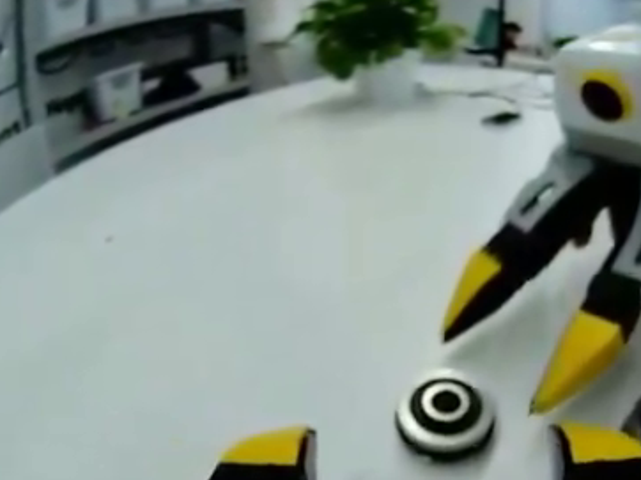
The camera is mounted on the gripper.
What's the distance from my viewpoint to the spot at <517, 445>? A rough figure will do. 5 in
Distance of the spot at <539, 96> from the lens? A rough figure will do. 33 in
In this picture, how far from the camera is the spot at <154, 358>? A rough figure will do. 8 in
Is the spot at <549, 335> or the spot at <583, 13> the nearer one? the spot at <549, 335>
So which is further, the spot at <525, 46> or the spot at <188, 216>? the spot at <525, 46>
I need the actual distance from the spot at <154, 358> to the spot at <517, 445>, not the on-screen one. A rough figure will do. 8 in
